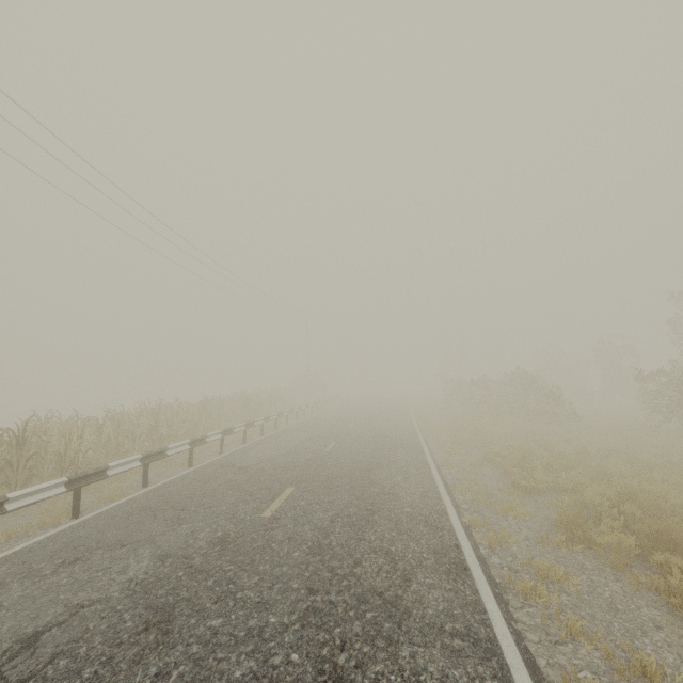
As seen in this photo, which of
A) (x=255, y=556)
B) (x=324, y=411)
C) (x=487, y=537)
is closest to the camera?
(x=255, y=556)

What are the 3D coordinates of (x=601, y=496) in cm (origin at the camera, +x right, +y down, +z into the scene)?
(583, 348, 766)

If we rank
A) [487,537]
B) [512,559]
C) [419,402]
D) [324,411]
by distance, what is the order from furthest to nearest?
[419,402] > [324,411] > [487,537] > [512,559]

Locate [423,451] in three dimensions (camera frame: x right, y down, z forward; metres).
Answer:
(3.06, 4.14, 12.80)

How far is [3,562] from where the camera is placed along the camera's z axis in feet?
16.7

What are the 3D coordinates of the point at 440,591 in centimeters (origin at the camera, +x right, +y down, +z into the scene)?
(128, 323, 441)

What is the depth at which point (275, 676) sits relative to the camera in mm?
3074

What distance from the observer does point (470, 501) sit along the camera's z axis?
8023 millimetres

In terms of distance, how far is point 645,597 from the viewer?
4633 millimetres

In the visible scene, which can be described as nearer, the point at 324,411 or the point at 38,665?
the point at 38,665

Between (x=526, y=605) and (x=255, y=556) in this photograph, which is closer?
(x=526, y=605)

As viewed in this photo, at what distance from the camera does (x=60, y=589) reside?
433cm

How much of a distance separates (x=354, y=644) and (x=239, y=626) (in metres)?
1.24

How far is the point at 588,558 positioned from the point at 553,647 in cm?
257

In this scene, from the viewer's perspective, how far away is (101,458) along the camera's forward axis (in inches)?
412

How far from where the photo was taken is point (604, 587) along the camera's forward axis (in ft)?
15.9

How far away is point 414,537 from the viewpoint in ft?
19.3

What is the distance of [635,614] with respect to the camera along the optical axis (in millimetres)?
4297

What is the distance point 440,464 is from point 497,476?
183 centimetres

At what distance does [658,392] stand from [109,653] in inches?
837

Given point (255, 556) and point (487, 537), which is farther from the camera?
point (487, 537)

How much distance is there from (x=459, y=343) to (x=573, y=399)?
19670 millimetres
